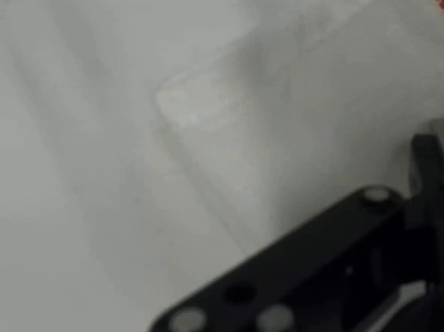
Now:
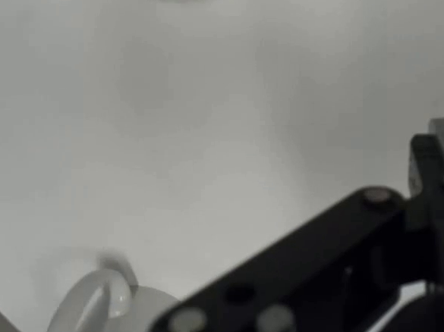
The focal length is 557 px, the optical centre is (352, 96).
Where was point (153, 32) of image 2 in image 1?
[128, 210]
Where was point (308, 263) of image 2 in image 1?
on the gripper
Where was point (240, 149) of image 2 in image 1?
out of view
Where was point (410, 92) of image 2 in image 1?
out of view
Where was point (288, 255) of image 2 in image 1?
on the gripper
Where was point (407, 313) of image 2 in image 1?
on the gripper
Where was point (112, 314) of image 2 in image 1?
out of view
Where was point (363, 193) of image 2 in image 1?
on the gripper
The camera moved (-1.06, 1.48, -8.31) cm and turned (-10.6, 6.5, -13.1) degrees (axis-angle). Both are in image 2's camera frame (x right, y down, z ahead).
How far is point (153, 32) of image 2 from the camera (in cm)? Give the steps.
Match in image 1: (128, 210)
Lens distortion: small
Corrected for the turn = (128, 210) rotated by (10.6, -6.5, 13.1) degrees = (45, 46)
Disparity in x = 45 - 153 = -108 px
Pixels from centre = 45 - 352 = -307 px
Depth = (focal length * move right - pixels from centre * move ahead) / disparity = (557 * (-1.06) - (-307) * (-8.31)) / (-108) = (-590.42 - 2551.17) / (-108) = -3141.59 / (-108) = 29.1 cm
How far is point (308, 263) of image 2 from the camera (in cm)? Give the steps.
Match in image 1: it moves with the camera, so can't triangulate
Depth: about 10.0 cm
